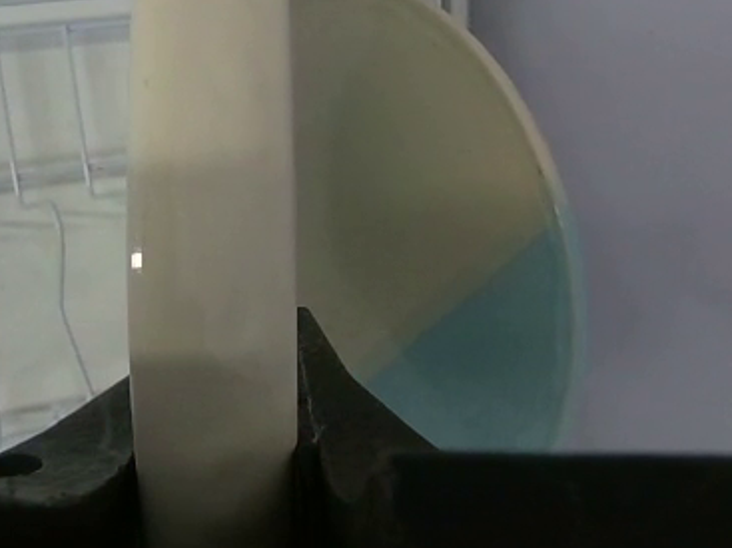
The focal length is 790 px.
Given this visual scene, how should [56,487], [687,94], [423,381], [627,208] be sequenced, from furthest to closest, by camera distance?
[627,208], [687,94], [423,381], [56,487]

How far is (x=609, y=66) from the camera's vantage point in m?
0.363

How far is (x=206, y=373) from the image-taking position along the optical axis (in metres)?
0.077

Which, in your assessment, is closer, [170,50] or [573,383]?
[170,50]

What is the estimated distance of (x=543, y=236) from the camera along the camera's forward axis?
212 millimetres

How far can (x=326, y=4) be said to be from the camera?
23.3 centimetres

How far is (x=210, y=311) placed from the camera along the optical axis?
77 millimetres

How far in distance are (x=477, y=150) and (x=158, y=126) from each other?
15.1 centimetres

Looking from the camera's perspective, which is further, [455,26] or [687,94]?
[687,94]

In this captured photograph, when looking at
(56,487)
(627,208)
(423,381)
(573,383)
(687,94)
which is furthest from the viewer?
(627,208)

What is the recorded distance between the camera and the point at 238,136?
7.9 cm

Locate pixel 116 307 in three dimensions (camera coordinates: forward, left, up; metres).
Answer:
(0.352, 0.115, -0.016)

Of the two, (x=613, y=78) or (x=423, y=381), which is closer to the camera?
(x=423, y=381)

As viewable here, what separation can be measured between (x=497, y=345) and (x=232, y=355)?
6.28 inches

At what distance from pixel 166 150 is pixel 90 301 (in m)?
0.291

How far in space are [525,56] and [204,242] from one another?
374 mm

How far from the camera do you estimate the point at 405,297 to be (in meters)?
0.242

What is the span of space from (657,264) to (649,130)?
0.057 metres

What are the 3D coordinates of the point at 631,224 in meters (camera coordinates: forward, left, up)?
(0.360, -0.117, 0.023)

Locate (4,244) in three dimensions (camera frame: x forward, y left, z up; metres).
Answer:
(0.332, 0.160, 0.013)

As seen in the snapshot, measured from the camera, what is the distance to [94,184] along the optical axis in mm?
345

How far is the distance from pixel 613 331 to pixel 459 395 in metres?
0.163

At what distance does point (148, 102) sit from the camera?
0.260 ft
